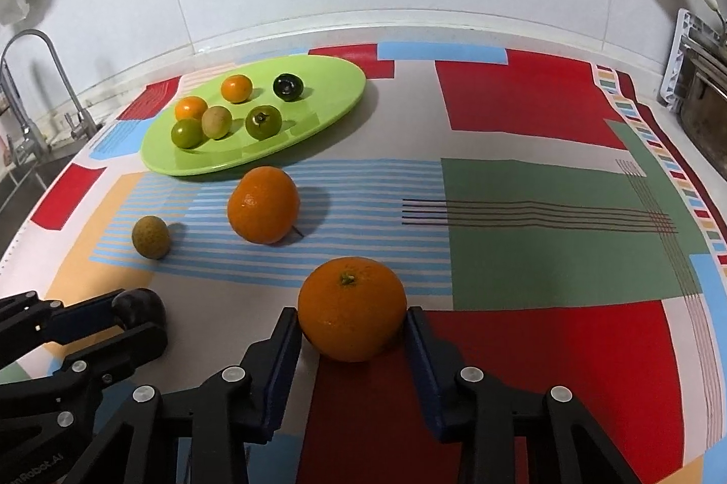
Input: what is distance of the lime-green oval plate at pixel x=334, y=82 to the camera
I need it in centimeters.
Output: Its depth is about 26.8cm.
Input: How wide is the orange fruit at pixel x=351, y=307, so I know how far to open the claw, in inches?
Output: Just about 1.5in.
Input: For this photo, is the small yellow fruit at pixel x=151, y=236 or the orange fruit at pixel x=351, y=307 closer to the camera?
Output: I'd say the orange fruit.
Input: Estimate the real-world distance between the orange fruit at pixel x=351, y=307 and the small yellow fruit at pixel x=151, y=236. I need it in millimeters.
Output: About 133mm apart.
